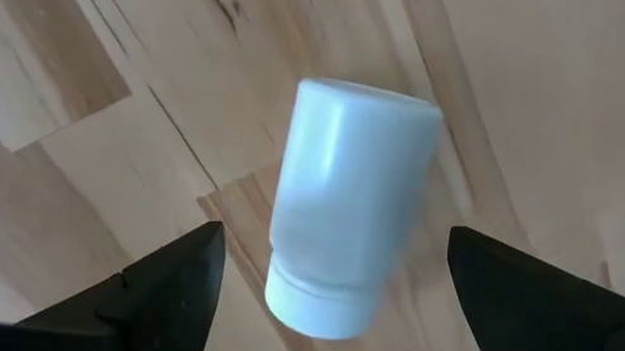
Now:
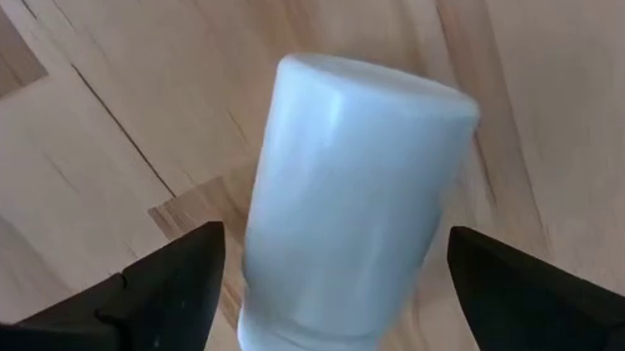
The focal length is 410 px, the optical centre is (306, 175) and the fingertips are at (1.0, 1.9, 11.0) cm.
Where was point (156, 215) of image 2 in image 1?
[202, 202]
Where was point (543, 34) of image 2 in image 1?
[505, 61]
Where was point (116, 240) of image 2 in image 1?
[169, 222]
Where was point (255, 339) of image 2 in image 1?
[276, 288]
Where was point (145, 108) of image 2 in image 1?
[199, 120]
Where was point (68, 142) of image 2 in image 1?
[142, 145]
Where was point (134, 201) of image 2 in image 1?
[186, 192]
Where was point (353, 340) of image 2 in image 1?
[352, 289]
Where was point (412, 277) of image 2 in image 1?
[402, 243]
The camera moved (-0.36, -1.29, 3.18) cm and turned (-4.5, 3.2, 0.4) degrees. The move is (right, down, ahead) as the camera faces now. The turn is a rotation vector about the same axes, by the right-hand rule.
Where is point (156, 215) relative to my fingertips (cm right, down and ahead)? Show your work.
In image 1: (202, 202)
Lens distortion: small
Without the rotation = (202, 202) rotated by (4.5, -3.2, -0.4) degrees = (178, 171)
Shift in y = 171 - 215 = -44 px
Pixels from centre = 171 - 175 = -4 px
Depth = (focal length · move down - pixels from centre · move ahead) / shift = (410 · (-1.29) - (-4) · 3.18) / (-44) = (-528.9 - (-12.72)) / (-44) = -516.18 / (-44) = 11.7 cm
Right of the camera = (x - centre x) · depth / focal length = (156 - 306) · 11.7 / 410 = -4.3 cm
Down from the camera = (y - centre y) · depth / focal length = (215 - 175) · 11.7 / 410 = 1.1 cm
From the fingertips = (right, down, depth) - fingertips = (-4.3, 1.1, 11.7) - (1.0, 1.9, 11.0) = (-5.3, -0.8, 0.7) cm
Between the fingers? no
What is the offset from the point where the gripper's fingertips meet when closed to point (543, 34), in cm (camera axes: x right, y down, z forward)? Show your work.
In image 1: (505, 61)
Lens distortion: small
Without the rotation = (505, 61) rotated by (4.5, -3.2, -0.4) degrees = (481, 28)
Shift in x = 481 - 543 = -62 px
Pixels from centre = 481 - 306 = 175 px
Depth = (focal length · move right - pixels from centre · move ahead) / shift = (410 · (-0.36) - 175 · 3.18) / (-62) = (-147.6 - 556.5) / (-62) = -704.1 / (-62) = 11.4 cm
Right of the camera = (x - centre x) · depth / focal length = (543 - 306) · 11.4 / 410 = 6.6 cm
Down from the camera = (y - centre y) · depth / focal length = (34 - 175) · 11.4 / 410 = -3.9 cm
From the fingertips = (right, down, depth) - fingertips = (6.6, -3.9, 11.4) - (1.0, 1.9, 11.0) = (5.6, -5.8, 0.4) cm
Between the fingers? no
